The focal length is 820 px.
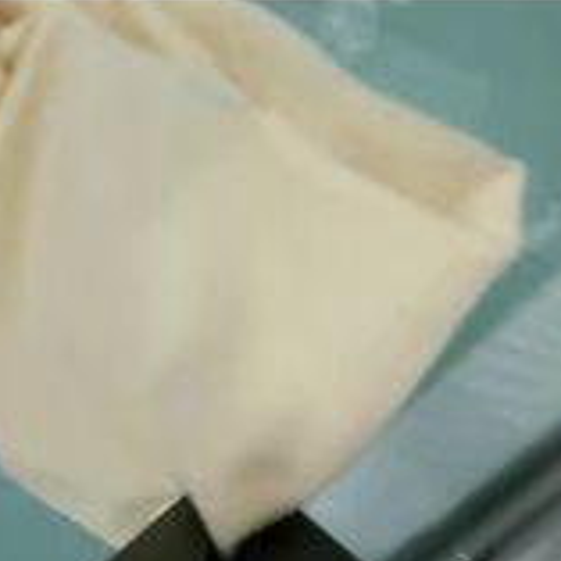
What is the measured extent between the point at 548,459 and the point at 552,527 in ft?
0.108

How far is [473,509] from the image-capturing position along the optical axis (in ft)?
1.207

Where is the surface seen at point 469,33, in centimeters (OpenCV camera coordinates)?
(7.0, -9.2, 32.0)

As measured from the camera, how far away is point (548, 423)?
13.92 inches

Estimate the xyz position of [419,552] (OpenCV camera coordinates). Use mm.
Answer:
(65, 126, 377)

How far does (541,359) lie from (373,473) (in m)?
0.089

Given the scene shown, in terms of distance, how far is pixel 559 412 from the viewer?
352 millimetres

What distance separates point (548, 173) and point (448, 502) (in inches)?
5.88

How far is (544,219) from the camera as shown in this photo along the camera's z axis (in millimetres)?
332

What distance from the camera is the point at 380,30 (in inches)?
12.76

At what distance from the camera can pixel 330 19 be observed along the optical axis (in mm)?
326

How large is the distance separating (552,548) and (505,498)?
0.031m

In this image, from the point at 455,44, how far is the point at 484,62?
13 millimetres

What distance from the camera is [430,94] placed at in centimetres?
32.7

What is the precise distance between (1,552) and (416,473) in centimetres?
21.5

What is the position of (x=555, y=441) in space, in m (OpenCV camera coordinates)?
(0.117, 0.069, 0.355)

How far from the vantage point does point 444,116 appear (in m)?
0.328

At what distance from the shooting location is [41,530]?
40.1 centimetres
